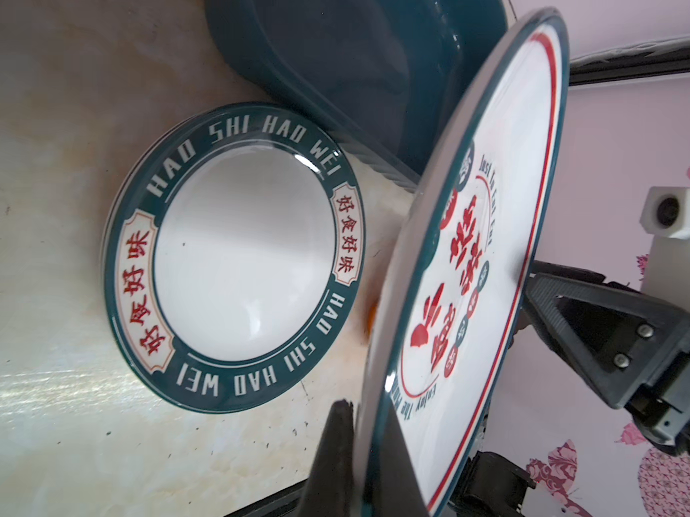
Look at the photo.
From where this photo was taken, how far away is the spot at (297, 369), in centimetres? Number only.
28.8
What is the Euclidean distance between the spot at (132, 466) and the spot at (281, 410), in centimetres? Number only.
12.2
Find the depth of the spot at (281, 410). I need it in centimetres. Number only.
32.8
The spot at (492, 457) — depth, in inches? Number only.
19.8
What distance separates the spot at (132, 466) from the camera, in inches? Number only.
9.3
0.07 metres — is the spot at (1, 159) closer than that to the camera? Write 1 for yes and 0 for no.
0
